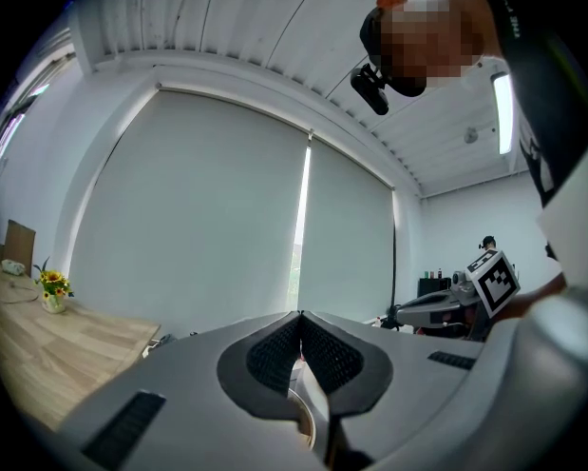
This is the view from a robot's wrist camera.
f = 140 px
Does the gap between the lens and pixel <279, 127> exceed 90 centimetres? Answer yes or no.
Yes
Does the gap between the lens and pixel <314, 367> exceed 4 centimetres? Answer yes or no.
Yes
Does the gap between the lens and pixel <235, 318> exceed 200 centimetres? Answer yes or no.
No
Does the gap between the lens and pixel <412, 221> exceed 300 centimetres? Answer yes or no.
No
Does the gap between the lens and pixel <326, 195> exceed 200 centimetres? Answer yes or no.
No
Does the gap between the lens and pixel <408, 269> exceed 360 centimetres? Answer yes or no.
No
